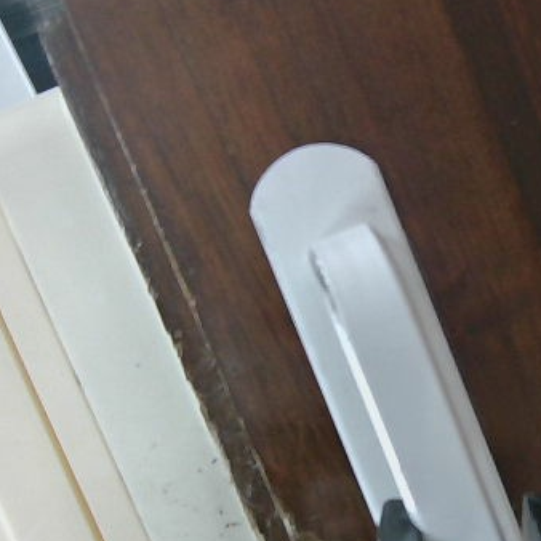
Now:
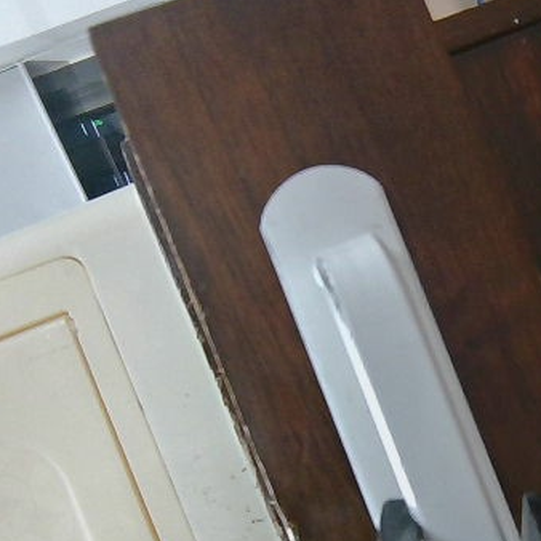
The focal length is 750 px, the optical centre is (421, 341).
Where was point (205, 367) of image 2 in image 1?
[161, 331]
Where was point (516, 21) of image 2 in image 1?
out of view
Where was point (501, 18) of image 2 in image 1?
out of view
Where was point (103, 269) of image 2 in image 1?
[21, 201]
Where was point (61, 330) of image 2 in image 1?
out of view
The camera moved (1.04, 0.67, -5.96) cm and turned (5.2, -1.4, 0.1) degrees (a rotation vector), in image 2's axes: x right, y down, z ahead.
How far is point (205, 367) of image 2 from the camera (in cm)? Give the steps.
Match in image 1: (161, 331)
Lens distortion: small
Without the rotation = (161, 331) rotated by (-5.2, 1.4, -0.1) degrees = (181, 399)
Disparity in y = 399 - 367 = 32 px
Pixels from centre = 399 - 341 = 58 px
Depth = (focal length * move down - pixels from centre * move ahead) / disparity = (750 * 0.67 - 58 * (-5.96)) / 32 = (502.5 - (-345.68)) / 32 = 848.18 / 32 = 26.5 cm
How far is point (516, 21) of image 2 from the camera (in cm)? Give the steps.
Match in image 1: out of view, so can't triangulate
Depth by eye ≈ 27.1 cm
